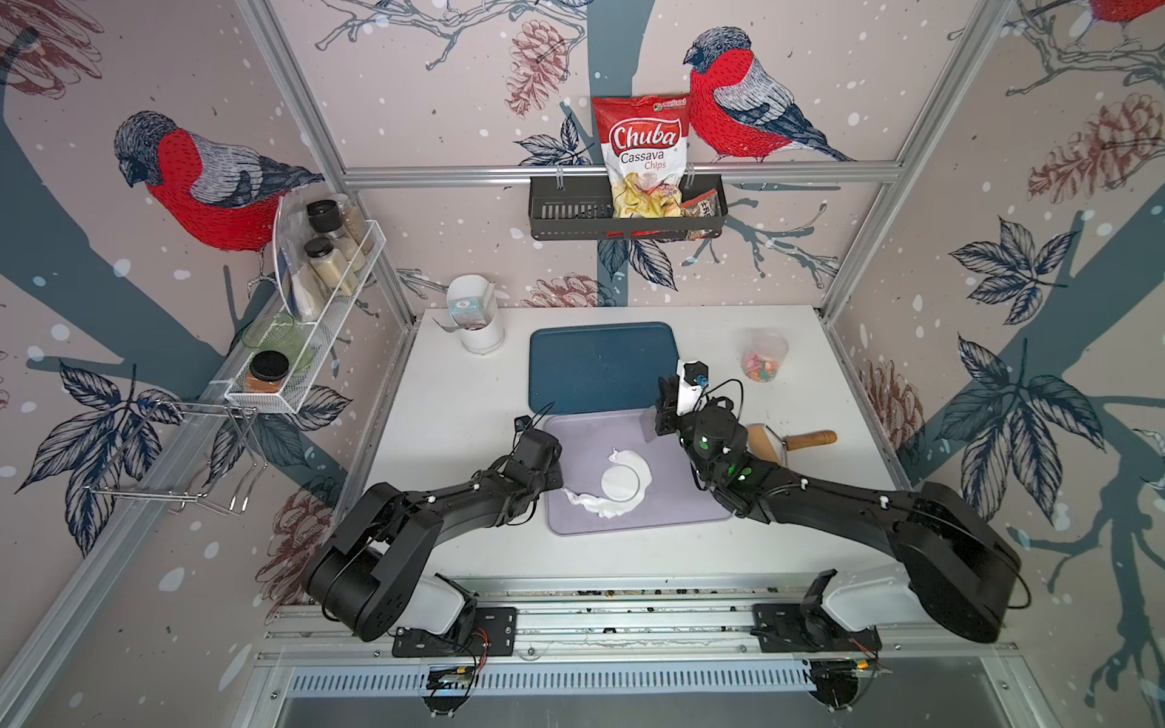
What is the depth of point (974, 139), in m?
0.788
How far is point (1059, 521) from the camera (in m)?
0.659
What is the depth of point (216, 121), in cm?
67.4
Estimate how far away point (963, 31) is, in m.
0.767
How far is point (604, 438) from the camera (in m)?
0.996
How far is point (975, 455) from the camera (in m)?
0.800
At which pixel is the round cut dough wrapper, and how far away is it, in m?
(620, 483), 0.911 m
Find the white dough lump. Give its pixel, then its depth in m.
(608, 508), 0.868 m
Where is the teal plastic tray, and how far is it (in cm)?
(576, 369), 109.7 cm
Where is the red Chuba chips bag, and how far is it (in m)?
(643, 138), 0.805 m
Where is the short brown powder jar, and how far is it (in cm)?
(267, 369), 60.3 cm
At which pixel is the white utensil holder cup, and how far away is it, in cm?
(486, 340), 112.1 cm
